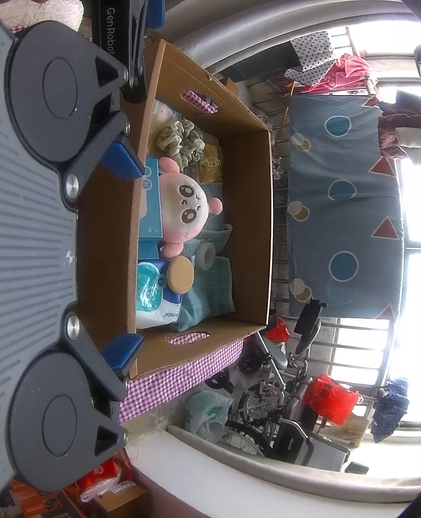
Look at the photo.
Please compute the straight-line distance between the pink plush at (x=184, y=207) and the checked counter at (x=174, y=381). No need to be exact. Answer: Around 0.3 metres
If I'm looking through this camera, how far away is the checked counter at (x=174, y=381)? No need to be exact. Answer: Around 0.4 metres
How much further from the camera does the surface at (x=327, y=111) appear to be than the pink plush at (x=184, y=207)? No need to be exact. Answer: Around 1.1 metres
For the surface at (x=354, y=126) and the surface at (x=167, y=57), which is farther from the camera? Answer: The surface at (x=354, y=126)
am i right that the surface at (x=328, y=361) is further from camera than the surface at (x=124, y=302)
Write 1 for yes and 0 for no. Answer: 1
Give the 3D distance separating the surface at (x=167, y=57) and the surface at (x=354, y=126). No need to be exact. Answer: Around 1.7 metres
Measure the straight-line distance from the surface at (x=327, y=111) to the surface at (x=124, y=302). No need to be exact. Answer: Around 1.9 metres
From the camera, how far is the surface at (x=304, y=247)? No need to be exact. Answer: Around 1.5 metres
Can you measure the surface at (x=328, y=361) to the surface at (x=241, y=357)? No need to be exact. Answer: Around 0.6 metres
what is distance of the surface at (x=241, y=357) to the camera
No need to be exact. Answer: Around 1.4 metres
